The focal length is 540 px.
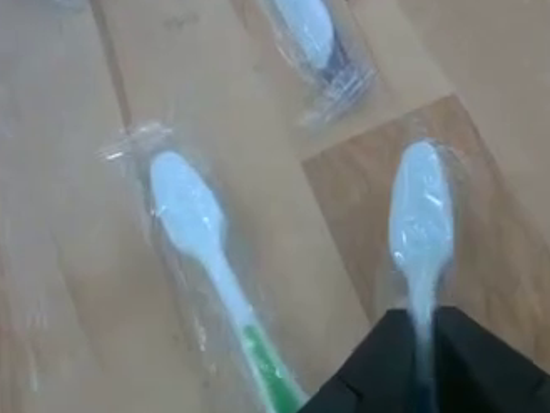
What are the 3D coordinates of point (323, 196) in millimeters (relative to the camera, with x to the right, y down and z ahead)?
(13, -3, 143)

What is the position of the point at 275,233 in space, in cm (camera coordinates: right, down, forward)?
(0.1, 0.7, 14.3)

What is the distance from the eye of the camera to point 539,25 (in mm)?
143

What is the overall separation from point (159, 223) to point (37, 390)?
2.00 inches

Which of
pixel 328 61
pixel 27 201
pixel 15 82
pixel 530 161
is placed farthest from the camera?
pixel 15 82

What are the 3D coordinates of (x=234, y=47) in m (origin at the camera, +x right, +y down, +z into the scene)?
(-0.011, -0.048, 0.172)

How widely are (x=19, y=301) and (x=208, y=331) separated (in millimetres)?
56

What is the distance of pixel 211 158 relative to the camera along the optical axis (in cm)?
15.8

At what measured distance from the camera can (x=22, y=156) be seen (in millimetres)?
179

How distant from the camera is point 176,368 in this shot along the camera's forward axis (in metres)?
0.137

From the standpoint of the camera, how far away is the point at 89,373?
14.3cm

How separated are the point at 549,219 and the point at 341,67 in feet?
0.229

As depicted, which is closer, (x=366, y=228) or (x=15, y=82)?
(x=366, y=228)

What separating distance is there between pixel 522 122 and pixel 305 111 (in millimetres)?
60

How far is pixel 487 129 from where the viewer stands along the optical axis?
0.136m

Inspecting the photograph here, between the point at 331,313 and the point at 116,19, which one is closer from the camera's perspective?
the point at 331,313

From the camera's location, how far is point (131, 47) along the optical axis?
184 mm

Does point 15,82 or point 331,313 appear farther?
point 15,82

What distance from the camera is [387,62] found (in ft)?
0.503

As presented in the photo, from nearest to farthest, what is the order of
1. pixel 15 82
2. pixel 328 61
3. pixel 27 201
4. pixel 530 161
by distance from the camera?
pixel 530 161, pixel 328 61, pixel 27 201, pixel 15 82

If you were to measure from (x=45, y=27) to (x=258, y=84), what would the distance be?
0.082 meters

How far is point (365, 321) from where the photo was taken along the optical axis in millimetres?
126

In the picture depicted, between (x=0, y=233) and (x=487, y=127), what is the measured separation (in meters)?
0.139
